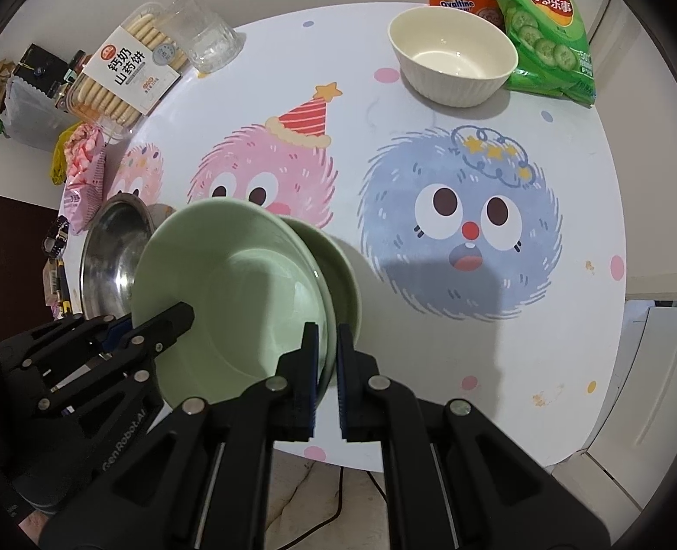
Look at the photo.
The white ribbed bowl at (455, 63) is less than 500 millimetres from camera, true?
Yes
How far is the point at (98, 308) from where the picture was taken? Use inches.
9.1
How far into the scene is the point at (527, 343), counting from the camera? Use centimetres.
17.1
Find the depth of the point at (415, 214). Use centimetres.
19.5
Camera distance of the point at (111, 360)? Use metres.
0.080
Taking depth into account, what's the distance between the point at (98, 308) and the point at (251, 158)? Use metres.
0.267
